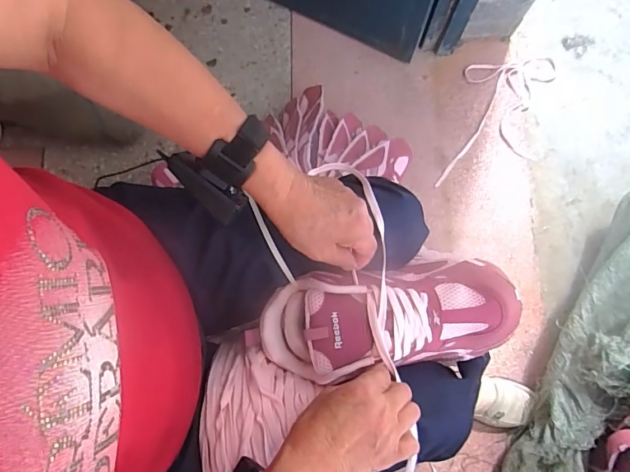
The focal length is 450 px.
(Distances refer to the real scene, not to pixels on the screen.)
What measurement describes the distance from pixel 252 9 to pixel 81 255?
37.10 inches

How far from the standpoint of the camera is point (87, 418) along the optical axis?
211mm

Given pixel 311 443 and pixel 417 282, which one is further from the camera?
pixel 417 282

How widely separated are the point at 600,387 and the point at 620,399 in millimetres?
40

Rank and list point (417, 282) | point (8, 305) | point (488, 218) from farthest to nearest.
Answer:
point (488, 218)
point (417, 282)
point (8, 305)

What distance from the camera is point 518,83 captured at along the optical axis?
103.2 cm

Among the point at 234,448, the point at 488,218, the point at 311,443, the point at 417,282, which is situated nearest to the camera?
the point at 311,443

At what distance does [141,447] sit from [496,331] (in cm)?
33.5

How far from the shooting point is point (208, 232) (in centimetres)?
43.3

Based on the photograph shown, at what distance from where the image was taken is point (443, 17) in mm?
903

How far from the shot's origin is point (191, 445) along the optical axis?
41.6 centimetres

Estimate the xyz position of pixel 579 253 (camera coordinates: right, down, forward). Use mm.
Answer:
(569, 37, 960)

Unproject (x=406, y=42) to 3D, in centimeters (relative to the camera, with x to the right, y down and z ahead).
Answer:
(18.8, -39.7, 91.3)

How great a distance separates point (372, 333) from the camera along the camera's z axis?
0.417 meters

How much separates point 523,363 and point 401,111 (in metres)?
0.586

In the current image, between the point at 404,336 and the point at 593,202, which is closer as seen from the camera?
the point at 404,336

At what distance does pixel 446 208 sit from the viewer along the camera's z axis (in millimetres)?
953

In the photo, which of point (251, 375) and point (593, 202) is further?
point (593, 202)

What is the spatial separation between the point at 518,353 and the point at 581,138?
1.774 ft

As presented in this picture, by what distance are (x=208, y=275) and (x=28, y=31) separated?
25.4cm

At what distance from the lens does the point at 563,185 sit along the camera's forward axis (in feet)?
3.348

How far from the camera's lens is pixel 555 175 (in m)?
1.023

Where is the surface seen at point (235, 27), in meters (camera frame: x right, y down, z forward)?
(-0.181, -0.476, 1.016)
